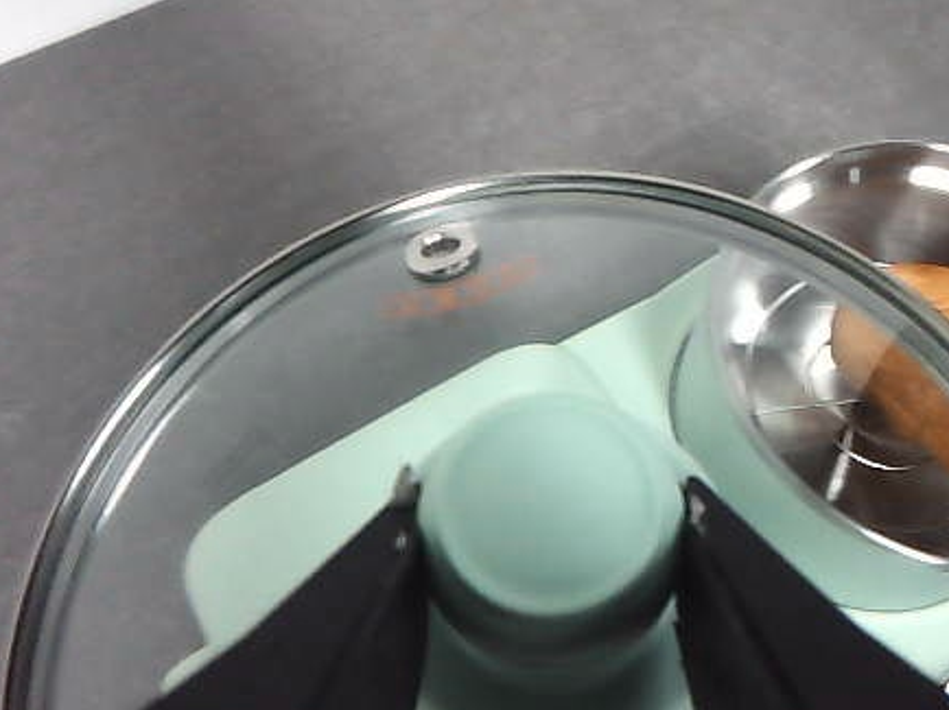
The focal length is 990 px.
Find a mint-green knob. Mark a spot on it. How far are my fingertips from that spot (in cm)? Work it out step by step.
Where the fingertips would meet: pixel (560, 514), depth: about 12.3 cm
Mint-green knob: pixel (552, 499), depth: about 10.9 cm
Forward = object depth - fingertip depth = 10.9 - 12.3 = -1.4 cm
Right of the fingertips: about -0.1 cm
Down from the fingertips: about -0.5 cm
Total distance = sqrt(forward^2 + right^2 + down^2) = sqrt((-1.4)^2 + (-0.1)^2 + (-0.5)^2) = 1.5 cm
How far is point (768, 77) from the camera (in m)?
0.564
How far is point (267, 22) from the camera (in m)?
0.565
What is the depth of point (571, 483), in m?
0.110
